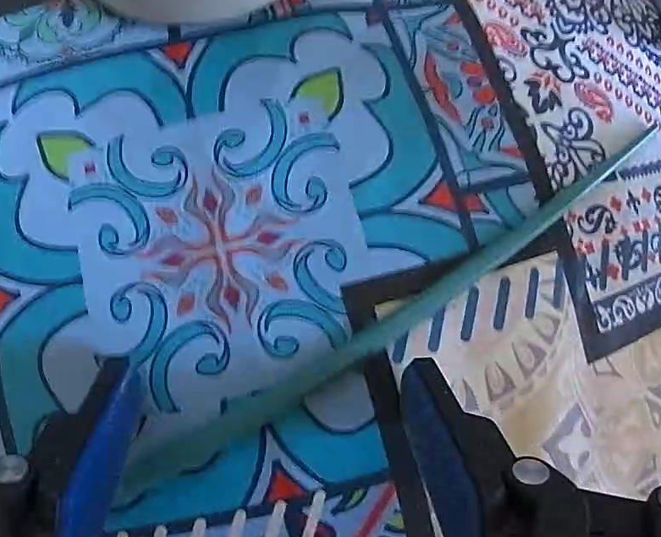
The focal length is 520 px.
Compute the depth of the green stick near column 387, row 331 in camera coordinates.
5.2 inches
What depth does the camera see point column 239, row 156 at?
5.3 inches
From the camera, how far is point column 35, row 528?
2.5 inches
